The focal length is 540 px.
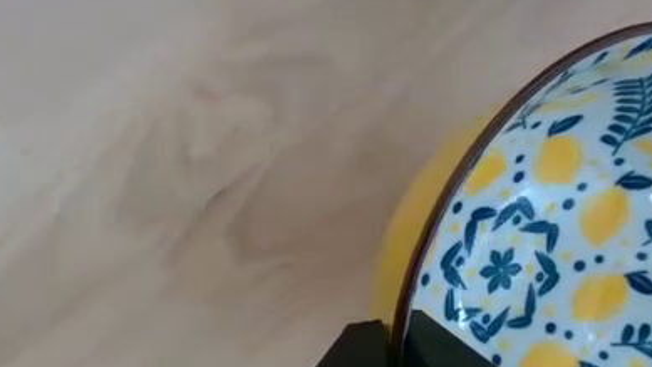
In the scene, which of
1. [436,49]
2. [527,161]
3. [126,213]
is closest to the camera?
[527,161]

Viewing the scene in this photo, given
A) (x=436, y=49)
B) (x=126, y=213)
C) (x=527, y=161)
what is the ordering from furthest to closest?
(x=436, y=49) > (x=126, y=213) > (x=527, y=161)

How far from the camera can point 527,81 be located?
7.74 inches

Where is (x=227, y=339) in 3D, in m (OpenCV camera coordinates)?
(-0.031, 0.050, 0.169)

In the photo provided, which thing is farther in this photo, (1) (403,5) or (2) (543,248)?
(1) (403,5)

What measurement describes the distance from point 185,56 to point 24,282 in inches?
3.10

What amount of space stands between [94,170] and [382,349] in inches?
4.23

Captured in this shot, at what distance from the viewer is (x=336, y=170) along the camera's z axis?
0.580 feet

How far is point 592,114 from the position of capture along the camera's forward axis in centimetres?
13.5

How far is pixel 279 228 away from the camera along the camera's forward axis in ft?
0.564

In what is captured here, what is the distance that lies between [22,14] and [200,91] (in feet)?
0.161

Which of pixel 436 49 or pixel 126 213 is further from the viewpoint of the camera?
pixel 436 49

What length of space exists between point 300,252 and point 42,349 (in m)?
0.081

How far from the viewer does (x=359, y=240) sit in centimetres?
18.0

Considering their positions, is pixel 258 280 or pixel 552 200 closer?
pixel 552 200

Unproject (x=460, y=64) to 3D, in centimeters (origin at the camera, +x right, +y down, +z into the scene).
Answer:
(4.6, -4.0, 18.8)

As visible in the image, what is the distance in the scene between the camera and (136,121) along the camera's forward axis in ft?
0.518

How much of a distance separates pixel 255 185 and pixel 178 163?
2.4cm

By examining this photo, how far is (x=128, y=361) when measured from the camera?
160 millimetres

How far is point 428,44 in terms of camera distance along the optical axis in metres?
0.184

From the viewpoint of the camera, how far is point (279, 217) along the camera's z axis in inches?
6.76

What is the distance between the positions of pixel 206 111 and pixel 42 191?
0.051 metres

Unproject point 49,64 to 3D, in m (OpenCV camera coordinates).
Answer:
(-0.075, -0.032, 0.151)
